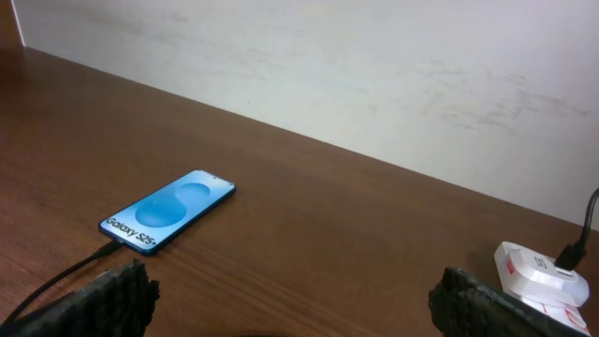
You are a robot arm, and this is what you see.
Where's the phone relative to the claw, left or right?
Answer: Left, as far as I can tell.
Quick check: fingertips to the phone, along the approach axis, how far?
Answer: About 208 millimetres along the axis.
